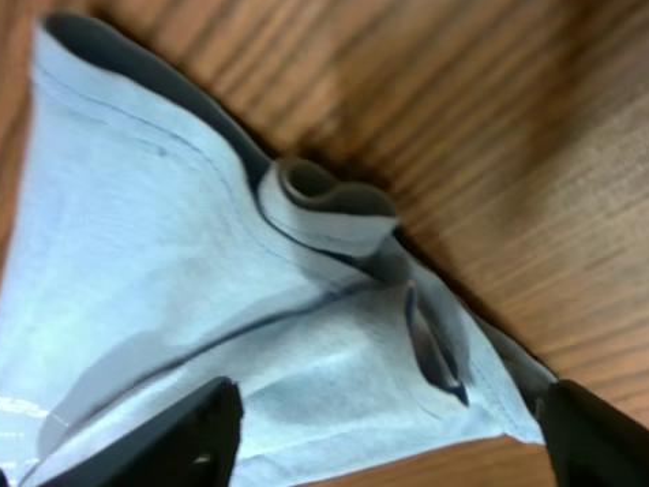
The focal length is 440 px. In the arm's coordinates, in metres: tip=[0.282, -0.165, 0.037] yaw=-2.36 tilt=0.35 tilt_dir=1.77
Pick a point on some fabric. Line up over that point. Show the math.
Fabric: at (209, 263)
Where the gripper would land: (410, 312)
Error right in the picture ≈ -0.061 m
Error up in the picture ≈ -0.002 m
Picture right, in the arm's axes = (cos(yaw), sin(yaw)) = (cos(-2.36), sin(-2.36)) = (-0.710, -0.704)
Picture up, in the arm's axes = (-sin(yaw), cos(yaw)) = (0.704, -0.710)
Move = error right × picture right + error up × picture up = -0.061 × (-0.710, -0.704) + (-0.002) × (0.704, -0.710) = (0.042, 0.044) m
Target = tip + move = (0.282, -0.165) + (0.042, 0.044) = (0.324, -0.121) m
Length of the move = √(0.042² + 0.044²) = 0.061 m
Lined up before moving (within 0.02 m)? 0.061 ≥ 0.02, so no
